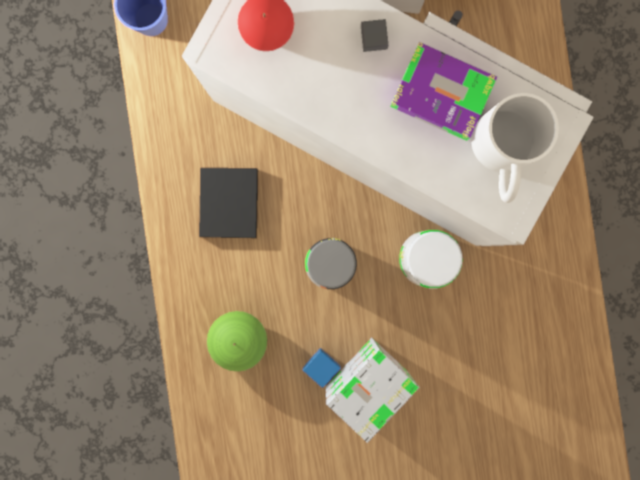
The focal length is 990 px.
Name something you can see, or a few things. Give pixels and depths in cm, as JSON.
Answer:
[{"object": "cube", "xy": [321, 367], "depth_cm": 131.0}, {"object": "block", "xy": [374, 35], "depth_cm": 105.6}]

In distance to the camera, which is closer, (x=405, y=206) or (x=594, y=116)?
(x=405, y=206)

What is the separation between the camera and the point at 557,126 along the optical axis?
96.9cm

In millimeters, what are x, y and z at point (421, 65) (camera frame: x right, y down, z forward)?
(108, -185, 1049)

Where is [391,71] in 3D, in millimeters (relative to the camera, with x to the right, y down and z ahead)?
(78, -184, 1077)

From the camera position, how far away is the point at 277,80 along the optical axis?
1.08 m

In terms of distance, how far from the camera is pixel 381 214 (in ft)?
4.42

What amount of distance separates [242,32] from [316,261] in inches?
11.96

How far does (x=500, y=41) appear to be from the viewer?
4.434 feet

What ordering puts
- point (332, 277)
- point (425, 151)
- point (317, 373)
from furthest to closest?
point (317, 373), point (332, 277), point (425, 151)

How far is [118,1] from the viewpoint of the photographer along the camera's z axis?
1.28 m

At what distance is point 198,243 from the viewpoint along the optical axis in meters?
1.35

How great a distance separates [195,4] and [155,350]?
2.918 ft

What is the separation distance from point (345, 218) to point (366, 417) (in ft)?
0.96

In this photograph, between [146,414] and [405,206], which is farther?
[146,414]

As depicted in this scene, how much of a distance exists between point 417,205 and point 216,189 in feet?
0.90

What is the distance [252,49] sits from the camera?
1.08m

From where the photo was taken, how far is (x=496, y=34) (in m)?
1.35
